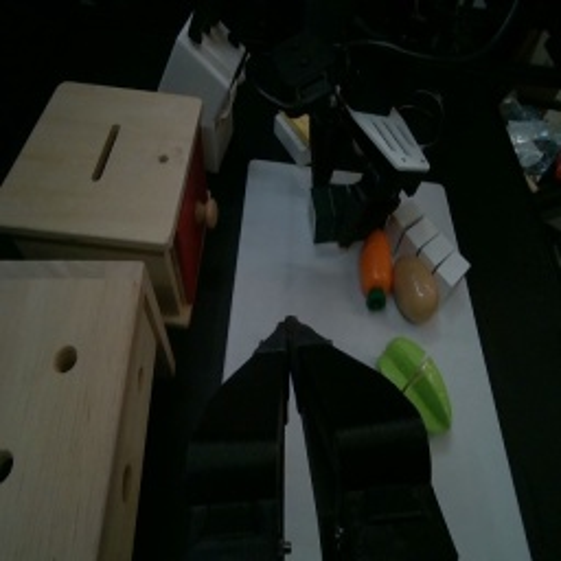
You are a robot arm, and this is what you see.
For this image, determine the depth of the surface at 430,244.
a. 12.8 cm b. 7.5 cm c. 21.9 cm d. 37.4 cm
d.
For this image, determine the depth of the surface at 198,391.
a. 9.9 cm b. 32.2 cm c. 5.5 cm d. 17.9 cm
b.
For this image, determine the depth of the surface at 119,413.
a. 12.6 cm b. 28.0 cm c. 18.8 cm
c.
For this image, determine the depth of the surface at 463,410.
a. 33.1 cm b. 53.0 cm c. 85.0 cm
a.
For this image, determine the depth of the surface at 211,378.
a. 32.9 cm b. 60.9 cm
a.
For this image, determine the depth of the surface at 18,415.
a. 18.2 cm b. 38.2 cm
a.
